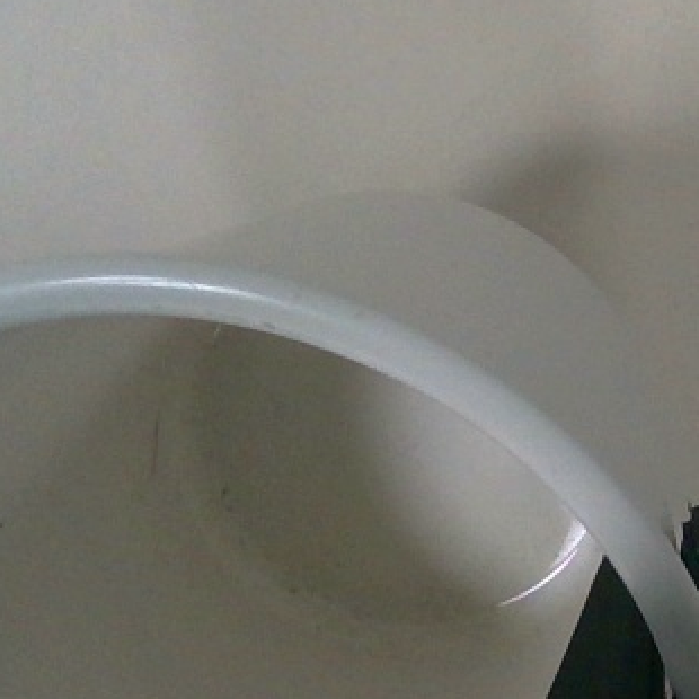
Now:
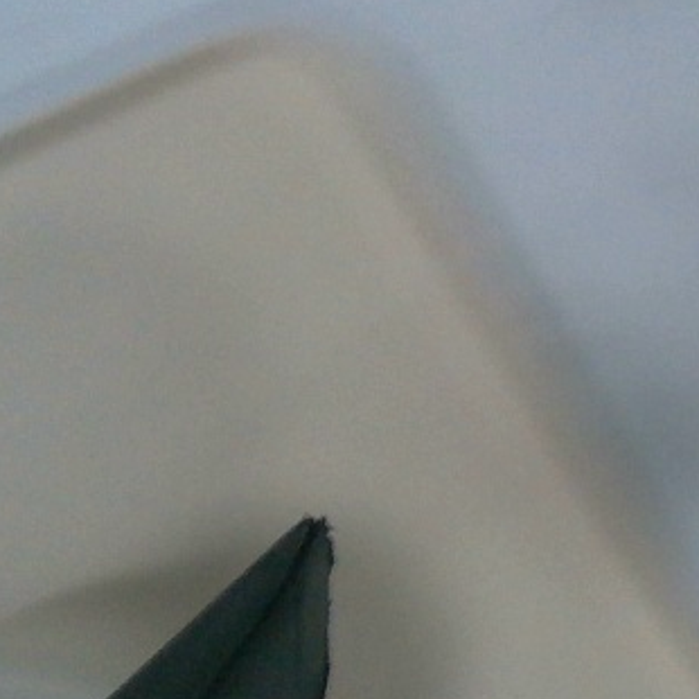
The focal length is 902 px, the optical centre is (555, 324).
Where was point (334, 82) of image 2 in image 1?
out of view
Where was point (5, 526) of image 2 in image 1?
out of view
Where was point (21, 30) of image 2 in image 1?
out of view
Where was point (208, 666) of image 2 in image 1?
on the gripper
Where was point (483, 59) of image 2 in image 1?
out of view
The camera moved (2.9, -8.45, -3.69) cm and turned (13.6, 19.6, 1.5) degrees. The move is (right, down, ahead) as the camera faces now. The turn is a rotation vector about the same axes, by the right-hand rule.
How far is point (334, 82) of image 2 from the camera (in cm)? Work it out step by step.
In image 1: out of view, so can't triangulate
Depth: about 26.9 cm
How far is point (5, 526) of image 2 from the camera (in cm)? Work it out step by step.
In image 1: out of view, so can't triangulate
Depth: about 22.5 cm
